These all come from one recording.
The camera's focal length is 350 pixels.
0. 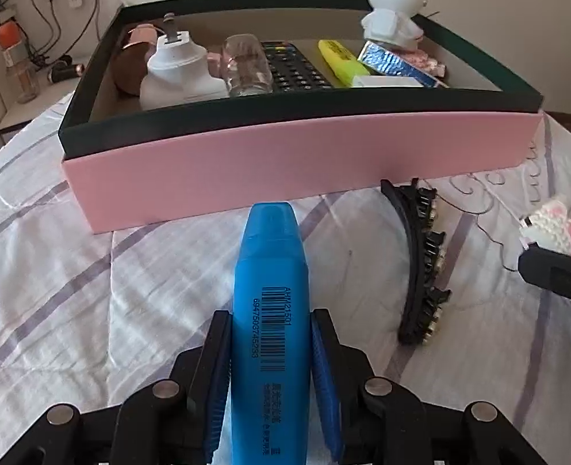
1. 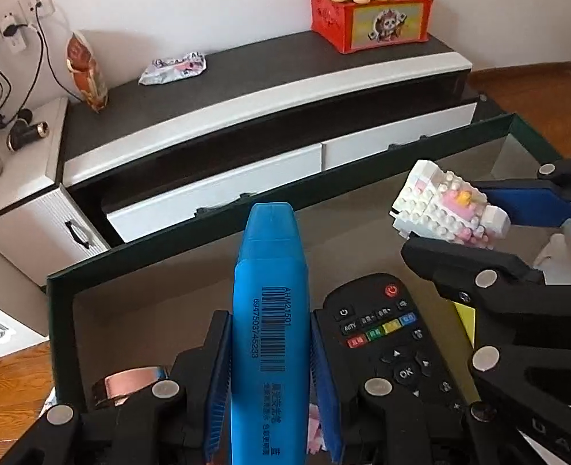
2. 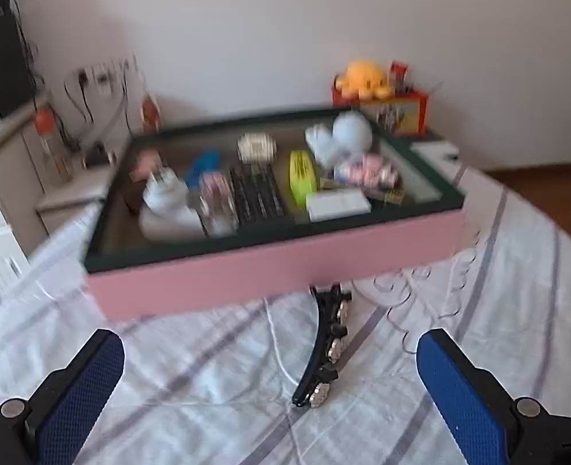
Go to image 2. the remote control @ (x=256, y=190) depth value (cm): 33
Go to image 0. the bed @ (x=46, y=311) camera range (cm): 12
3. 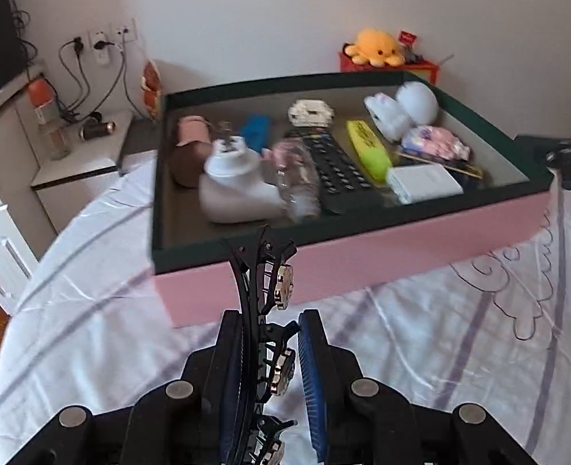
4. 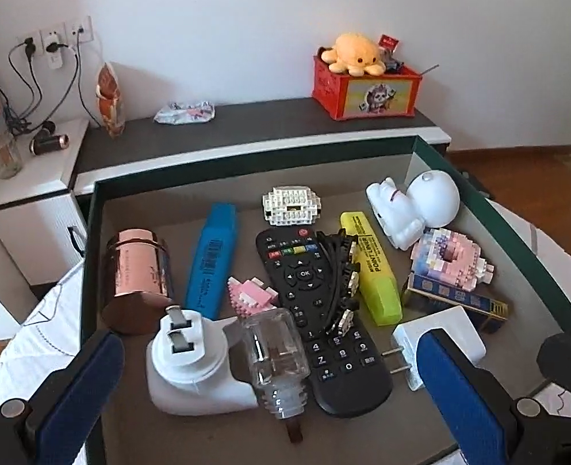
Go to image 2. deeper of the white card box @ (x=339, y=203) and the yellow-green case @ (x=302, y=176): yellow-green case
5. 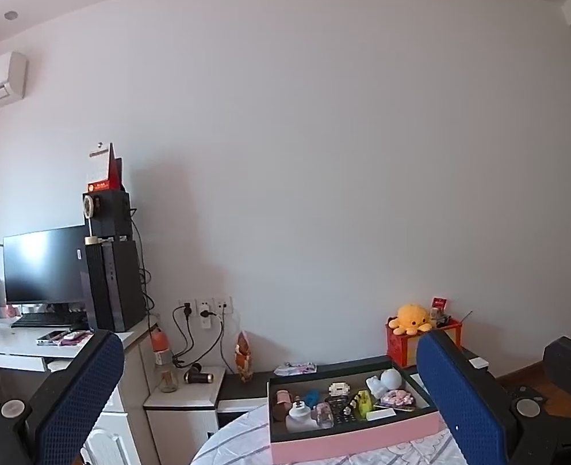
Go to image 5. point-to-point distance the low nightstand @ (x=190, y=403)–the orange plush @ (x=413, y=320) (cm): 101
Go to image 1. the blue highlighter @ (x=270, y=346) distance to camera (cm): 10
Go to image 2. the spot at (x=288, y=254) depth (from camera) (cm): 23
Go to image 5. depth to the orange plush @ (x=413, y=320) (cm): 147
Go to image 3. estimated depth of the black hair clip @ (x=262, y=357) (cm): 11
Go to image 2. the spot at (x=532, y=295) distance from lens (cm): 23
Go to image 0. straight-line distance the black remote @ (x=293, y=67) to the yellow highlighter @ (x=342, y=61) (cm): 5
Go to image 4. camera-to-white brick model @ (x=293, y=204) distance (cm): 27
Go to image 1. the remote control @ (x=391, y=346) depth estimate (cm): 15
